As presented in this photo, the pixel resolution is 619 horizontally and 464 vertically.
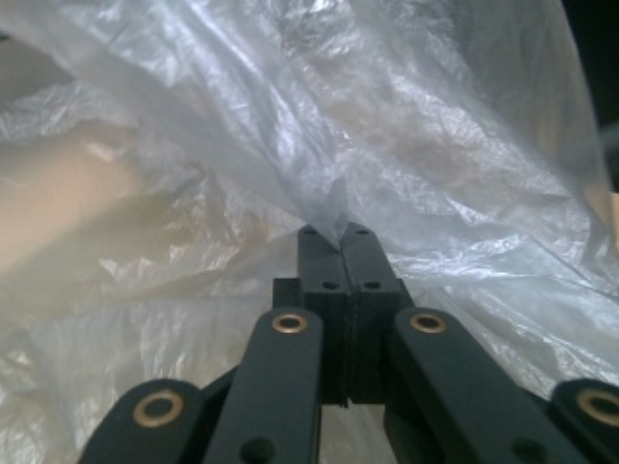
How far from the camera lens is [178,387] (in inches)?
2.31

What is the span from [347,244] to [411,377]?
4.1 cm

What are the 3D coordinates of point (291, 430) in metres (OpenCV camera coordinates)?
(-0.002, 0.024, 0.050)

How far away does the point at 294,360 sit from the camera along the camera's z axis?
0.201 feet

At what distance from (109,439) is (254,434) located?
0.02 meters

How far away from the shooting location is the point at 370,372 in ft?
0.26

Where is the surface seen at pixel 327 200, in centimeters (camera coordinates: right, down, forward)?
(0.4, -0.8, 10.5)

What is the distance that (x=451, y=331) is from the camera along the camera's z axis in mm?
68

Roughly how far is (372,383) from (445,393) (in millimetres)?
26

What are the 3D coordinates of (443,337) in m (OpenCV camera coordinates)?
(0.021, 0.016, 0.066)

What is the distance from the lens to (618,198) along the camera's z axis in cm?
40.7

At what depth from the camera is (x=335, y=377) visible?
7.9 cm

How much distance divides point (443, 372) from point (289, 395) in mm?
22

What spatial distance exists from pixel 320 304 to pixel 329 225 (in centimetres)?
3.0

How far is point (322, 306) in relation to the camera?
7.8 cm

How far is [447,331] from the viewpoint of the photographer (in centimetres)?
6.8

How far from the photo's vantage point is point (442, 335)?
0.220ft
